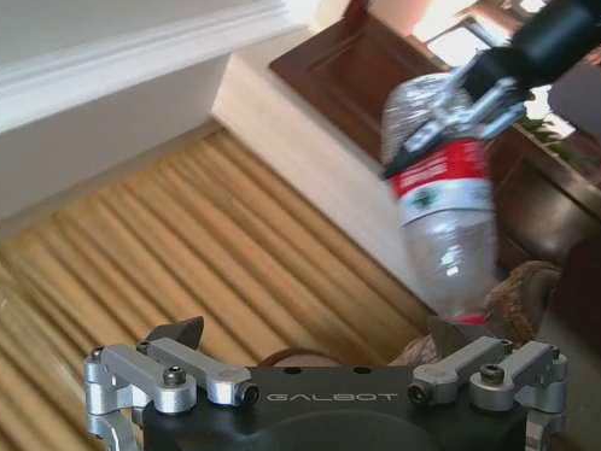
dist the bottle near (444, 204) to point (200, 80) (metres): 2.29
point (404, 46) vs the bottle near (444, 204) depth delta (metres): 2.26
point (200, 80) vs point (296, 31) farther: point (296, 31)
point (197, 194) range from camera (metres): 2.90
